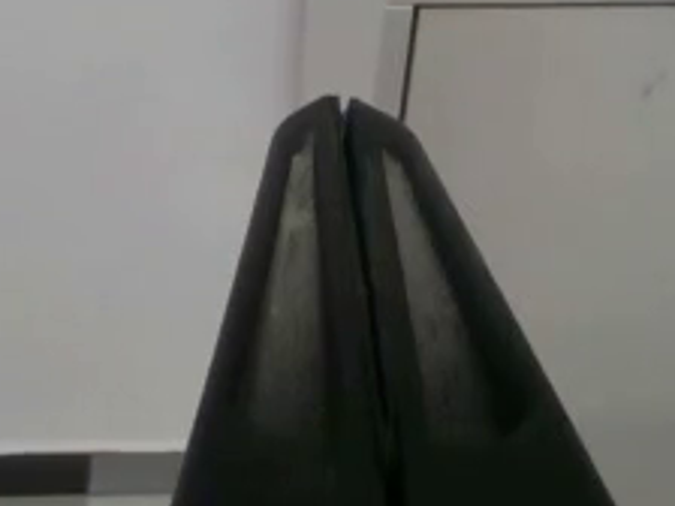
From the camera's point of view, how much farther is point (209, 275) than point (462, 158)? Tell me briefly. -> Point (209, 275) sits 349 millimetres further back.
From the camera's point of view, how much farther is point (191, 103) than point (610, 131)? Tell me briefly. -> Point (191, 103) sits 252 millimetres further back.
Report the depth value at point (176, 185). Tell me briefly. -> That's 567 millimetres.
